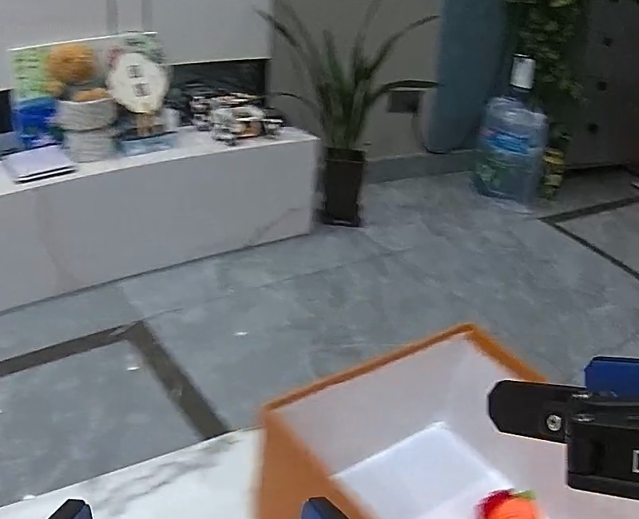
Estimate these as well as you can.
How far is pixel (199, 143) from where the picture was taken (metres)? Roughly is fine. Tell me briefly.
Pixel (199, 143) lies at roughly 1.58 metres from the camera.

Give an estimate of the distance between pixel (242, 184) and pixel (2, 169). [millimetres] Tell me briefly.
The direct distance between pixel (242, 184) and pixel (2, 169) works out to 637 millimetres.

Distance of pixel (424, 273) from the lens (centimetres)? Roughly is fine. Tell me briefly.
Along the camera's viewing axis, pixel (424, 273) is 172 centimetres out.

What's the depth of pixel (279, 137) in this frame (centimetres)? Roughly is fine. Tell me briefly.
The estimated depth of pixel (279, 137) from the camera is 167 centimetres.

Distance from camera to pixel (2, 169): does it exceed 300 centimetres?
No

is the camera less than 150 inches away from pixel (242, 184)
Yes

